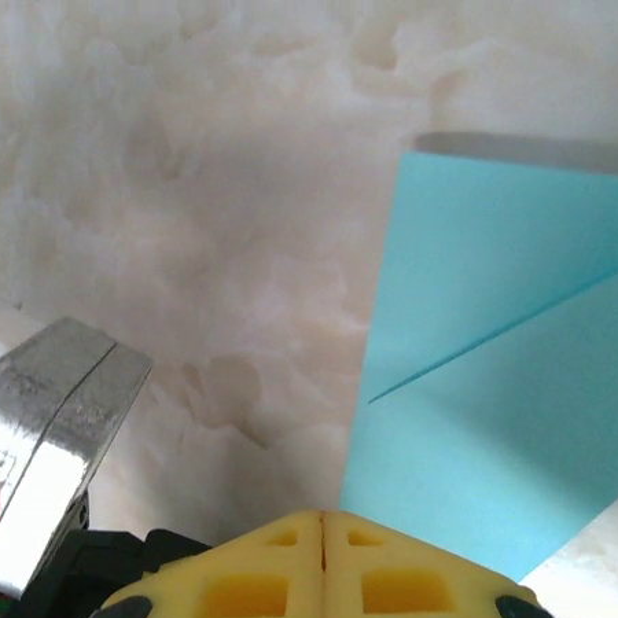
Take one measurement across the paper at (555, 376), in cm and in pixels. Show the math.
True span ≈ 8.0 cm
Opposite edges: (534, 567), (578, 173)
Apparent span = √((578 - 534)² + (567 - 173)²) = 396 px
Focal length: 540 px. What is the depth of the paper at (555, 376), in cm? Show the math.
Depth = focal length × true span / apparent span = 540 × 8.0 / 396 = 10.9 cm
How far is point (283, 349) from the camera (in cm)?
15.8
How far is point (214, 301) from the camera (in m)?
0.18
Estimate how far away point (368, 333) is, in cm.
13.7
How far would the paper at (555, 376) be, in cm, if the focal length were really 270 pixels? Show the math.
Depth = focal length × true span / apparent span = 270 × 8.0 / 396 = 5.5 cm
